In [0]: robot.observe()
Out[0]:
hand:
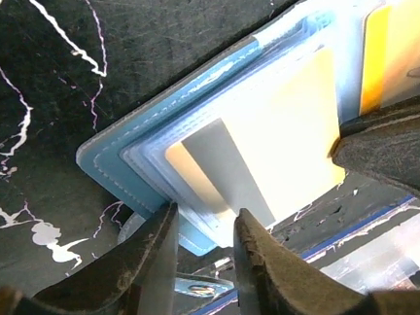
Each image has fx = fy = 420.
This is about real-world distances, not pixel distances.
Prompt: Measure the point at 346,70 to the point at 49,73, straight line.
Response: 86 millimetres.

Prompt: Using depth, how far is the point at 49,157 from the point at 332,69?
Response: 83 millimetres.

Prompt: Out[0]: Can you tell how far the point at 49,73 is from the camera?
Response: 91 millimetres.

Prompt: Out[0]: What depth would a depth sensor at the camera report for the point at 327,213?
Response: 264 millimetres.

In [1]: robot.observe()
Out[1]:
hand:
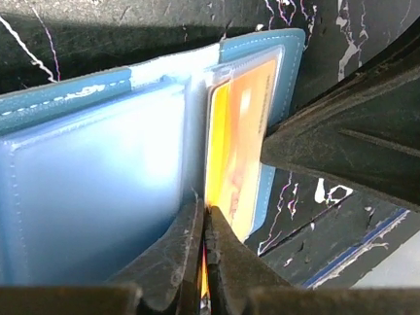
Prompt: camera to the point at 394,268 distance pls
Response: 428 millimetres.

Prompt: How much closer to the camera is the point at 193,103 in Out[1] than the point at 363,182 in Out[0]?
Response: 108 millimetres.

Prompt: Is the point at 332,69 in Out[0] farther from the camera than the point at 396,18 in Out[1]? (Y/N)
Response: N.

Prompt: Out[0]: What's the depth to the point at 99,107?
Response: 104 millimetres.

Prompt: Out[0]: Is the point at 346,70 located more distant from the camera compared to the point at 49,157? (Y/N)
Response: Y.

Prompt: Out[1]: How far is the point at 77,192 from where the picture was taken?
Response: 111 millimetres.

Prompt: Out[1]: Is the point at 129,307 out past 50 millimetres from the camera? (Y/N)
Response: N.

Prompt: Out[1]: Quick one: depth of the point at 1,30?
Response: 110 millimetres.

